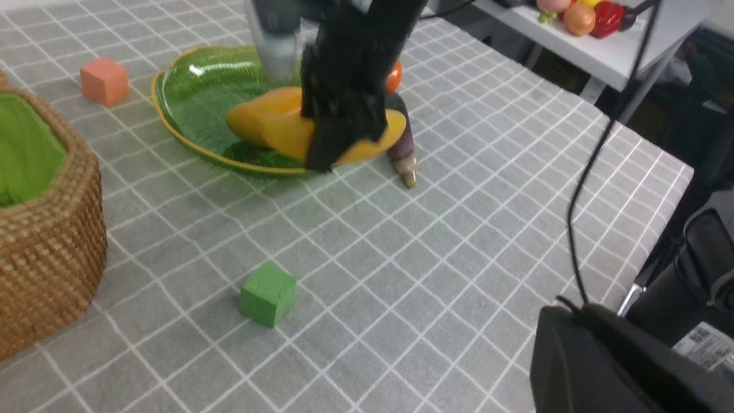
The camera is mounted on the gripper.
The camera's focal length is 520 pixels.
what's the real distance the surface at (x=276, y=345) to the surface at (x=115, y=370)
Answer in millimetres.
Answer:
approximately 127 mm
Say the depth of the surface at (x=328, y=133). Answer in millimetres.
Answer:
approximately 429 mm
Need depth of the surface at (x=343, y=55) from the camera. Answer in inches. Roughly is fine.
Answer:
approximately 15 in
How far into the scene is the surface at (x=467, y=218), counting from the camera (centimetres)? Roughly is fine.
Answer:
approximately 67 cm
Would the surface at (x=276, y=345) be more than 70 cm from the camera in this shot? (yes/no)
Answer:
no
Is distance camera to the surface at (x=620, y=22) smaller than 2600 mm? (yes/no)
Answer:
yes
